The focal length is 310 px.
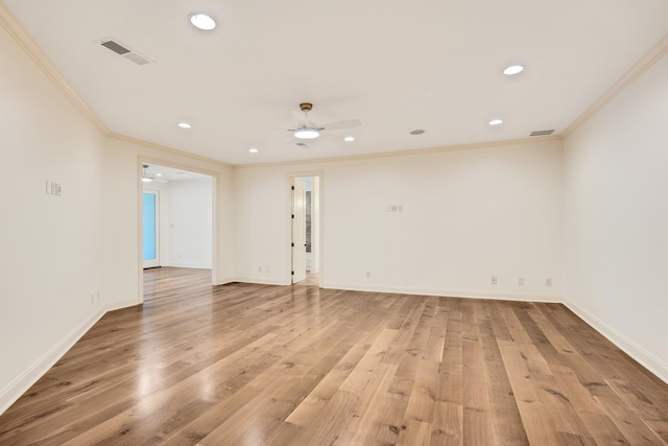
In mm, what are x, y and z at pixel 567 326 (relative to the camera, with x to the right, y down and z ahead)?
(2908, 1288, 3918)

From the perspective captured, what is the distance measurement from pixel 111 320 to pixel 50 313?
58.3 inches

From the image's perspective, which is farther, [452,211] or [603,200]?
[452,211]

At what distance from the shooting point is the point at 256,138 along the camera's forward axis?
16.5 ft

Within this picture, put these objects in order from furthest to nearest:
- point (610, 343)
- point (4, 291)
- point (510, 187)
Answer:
1. point (510, 187)
2. point (610, 343)
3. point (4, 291)

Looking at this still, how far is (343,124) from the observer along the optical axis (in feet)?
11.5

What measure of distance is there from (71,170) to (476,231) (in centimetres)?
580

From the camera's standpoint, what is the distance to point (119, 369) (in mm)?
2748

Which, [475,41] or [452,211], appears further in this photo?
[452,211]

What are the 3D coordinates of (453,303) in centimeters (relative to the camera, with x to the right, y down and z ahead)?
(197, 133, 519)

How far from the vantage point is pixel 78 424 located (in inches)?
77.3

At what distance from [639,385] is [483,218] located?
132 inches

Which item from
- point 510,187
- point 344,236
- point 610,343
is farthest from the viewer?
point 344,236

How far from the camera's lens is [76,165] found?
354 cm

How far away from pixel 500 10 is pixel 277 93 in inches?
83.1

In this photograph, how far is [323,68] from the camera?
110 inches

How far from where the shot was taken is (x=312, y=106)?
11.9ft

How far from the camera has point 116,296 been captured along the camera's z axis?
4785mm

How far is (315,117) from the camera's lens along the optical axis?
4027mm

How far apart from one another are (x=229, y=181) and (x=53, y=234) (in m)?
4.36

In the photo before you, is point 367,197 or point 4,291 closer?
point 4,291

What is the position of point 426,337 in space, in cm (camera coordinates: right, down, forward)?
(105, 130, 357)

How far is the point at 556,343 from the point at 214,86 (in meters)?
4.47
